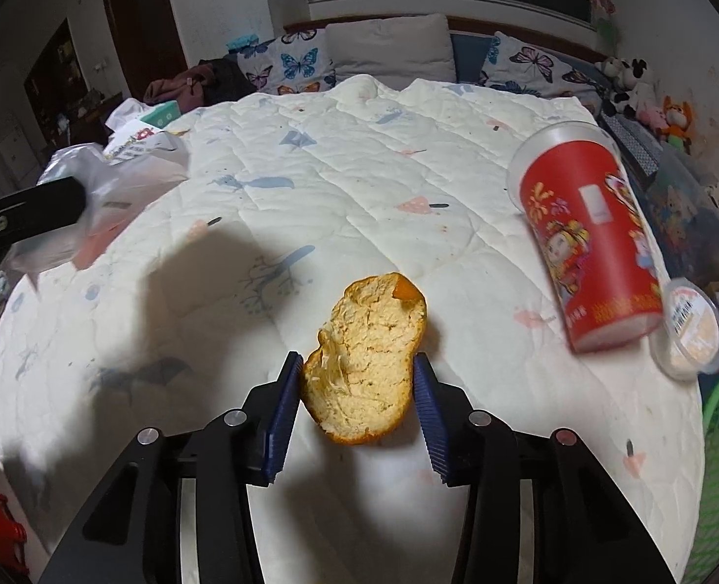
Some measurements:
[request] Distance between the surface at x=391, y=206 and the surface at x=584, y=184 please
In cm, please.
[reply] 13.7 cm
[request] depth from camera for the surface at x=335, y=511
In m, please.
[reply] 0.104 m
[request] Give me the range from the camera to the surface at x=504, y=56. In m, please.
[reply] 0.914 m
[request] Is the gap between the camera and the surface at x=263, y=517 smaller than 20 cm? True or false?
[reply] true
